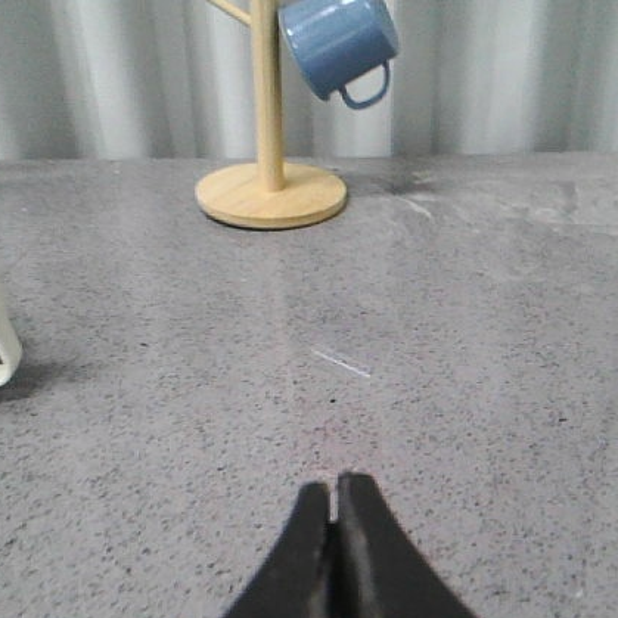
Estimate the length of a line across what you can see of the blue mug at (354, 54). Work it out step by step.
True span: about 7.7 cm
Edge pixels: (292, 54), (396, 54)
Apparent span = 396 - 292 = 104 px
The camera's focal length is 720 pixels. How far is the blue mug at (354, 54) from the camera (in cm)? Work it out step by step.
Distance = focal length * true span / apparent span = 720 * 7.7 / 104 = 53.3 cm
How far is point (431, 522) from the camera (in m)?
0.30
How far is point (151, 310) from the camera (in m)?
0.46
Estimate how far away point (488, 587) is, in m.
0.27
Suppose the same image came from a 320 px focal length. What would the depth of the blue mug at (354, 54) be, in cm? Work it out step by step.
Distance = focal length * true span / apparent span = 320 * 7.7 / 104 = 23.7 cm
